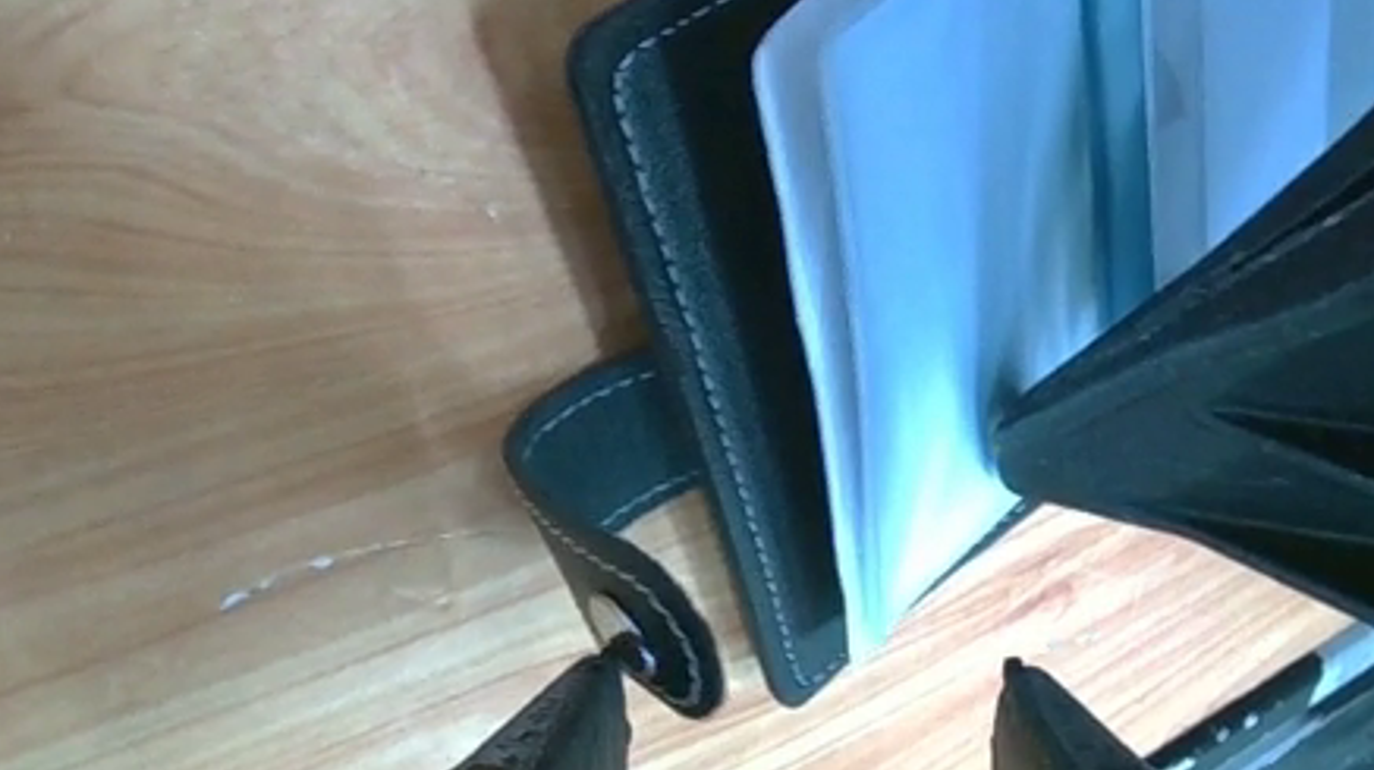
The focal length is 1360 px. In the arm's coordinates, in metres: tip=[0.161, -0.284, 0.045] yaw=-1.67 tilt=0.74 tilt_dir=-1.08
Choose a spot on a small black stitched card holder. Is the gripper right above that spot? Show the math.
Small black stitched card holder: at (969, 95)
Where the gripper would land: (636, 552)
Gap right in the image ≈ 0.041 m
Gap up in the image ≈ 0.055 m
Image right, in the arm's axes = (cos(yaw), sin(yaw)) = (cos(-1.67), sin(-1.67)) = (-0.099, -0.995)
Image up, in the arm's axes = (-sin(yaw), cos(yaw)) = (0.995, -0.099)
Move = gap right × image right + gap up × image up = 0.041 × (-0.099, -0.995) + 0.055 × (0.995, -0.099) = (0.051, -0.046) m
Goal = tip + move = (0.161, -0.284) + (0.051, -0.046) = (0.212, -0.330) m
Distance to move = √(0.051² + (-0.046)²) = 0.069 m
Lined up (within 0.02 m)? 0.069 ≥ 0.02, so no
